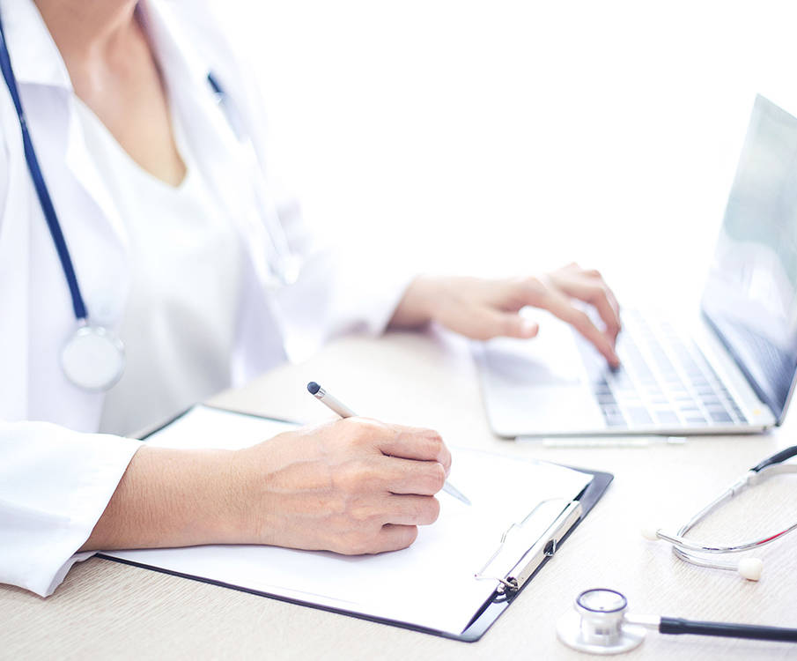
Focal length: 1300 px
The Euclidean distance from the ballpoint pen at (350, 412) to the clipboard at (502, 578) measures 146mm.
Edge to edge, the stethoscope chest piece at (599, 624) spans 45mm.
